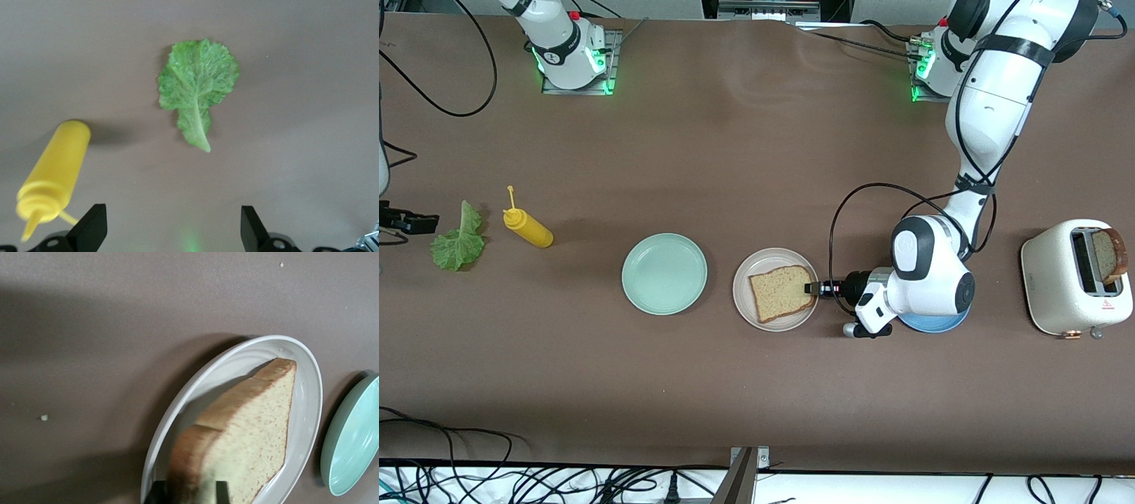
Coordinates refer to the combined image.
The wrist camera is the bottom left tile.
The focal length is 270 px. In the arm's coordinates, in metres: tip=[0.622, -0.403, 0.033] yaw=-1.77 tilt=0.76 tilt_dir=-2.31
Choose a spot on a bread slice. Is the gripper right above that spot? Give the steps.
Bread slice: pixel (250, 434)
Where the gripper would land: (190, 496)
Gap right in the image ≈ 0.053 m
Gap up in the image ≈ 0.021 m
Image right, in the arm's axes = (cos(yaw), sin(yaw)) = (cos(-1.77), sin(-1.77)) = (-0.198, -0.980)
Image up, in the arm's axes = (-sin(yaw), cos(yaw)) = (0.980, -0.198)
Move = gap right × image right + gap up × image up = 0.053 × (-0.198, -0.980) + 0.021 × (0.980, -0.198) = (0.010, -0.056) m
Target = tip + move = (0.622, -0.403) + (0.010, -0.056) = (0.632, -0.459) m
Length of the move = √(0.010² + (-0.056)²) = 0.057 m
Lined up (within 0.02 m)? 0.057 ≥ 0.02, so no
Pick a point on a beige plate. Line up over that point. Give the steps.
Beige plate: pixel (310, 413)
Where the gripper would land: (190, 496)
Gap right in the image ≈ 0.170 m
Gap up in the image ≈ -0.015 m (measured in the arm's xy plane; from this camera angle, the point appears above the landing spot)
Image right, in the arm's axes = (cos(yaw), sin(yaw)) = (cos(-1.77), sin(-1.77)) = (-0.198, -0.980)
Image up, in the arm's axes = (-sin(yaw), cos(yaw)) = (0.980, -0.198)
Move = gap right × image right + gap up × image up = 0.170 × (-0.198, -0.980) + (-0.015) × (0.980, -0.198) = (-0.048, -0.164) m
Target = tip + move = (0.622, -0.403) + (-0.048, -0.164) = (0.574, -0.567) m
Length of the move = √((-0.048)² + (-0.164)²) = 0.171 m
Lined up already (within 0.02 m)? 0.171 ≥ 0.02, so no
